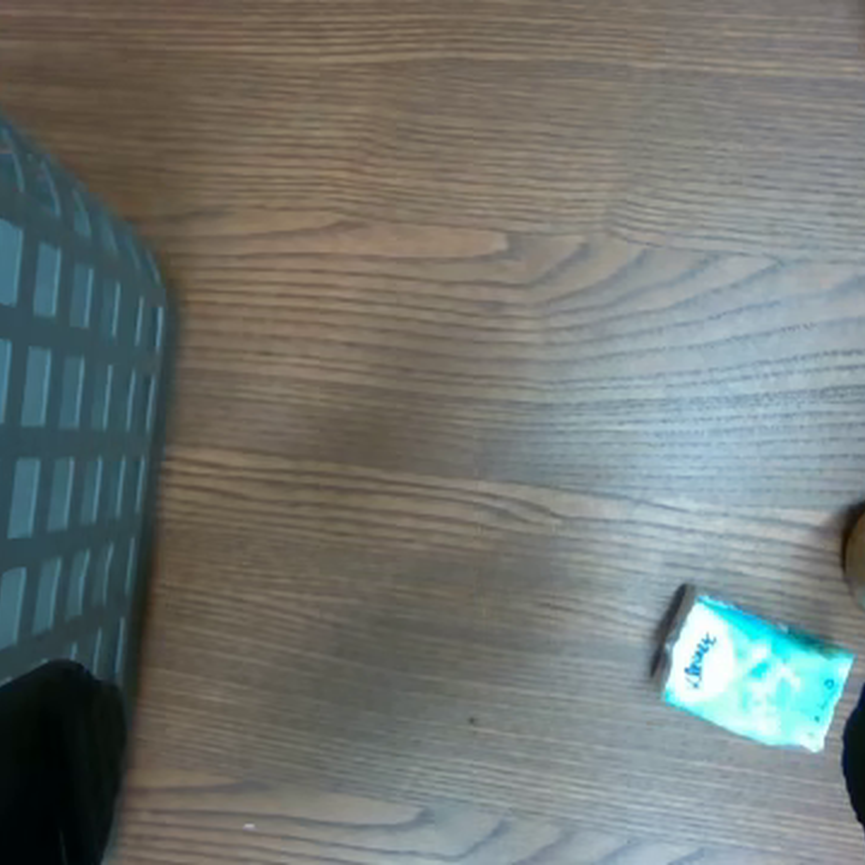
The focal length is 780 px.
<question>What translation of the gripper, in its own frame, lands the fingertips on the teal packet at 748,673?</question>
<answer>Right: 4.7 in, then down: 6.8 in, then forward: 7.5 in</answer>
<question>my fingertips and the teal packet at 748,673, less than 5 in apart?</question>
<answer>No</answer>
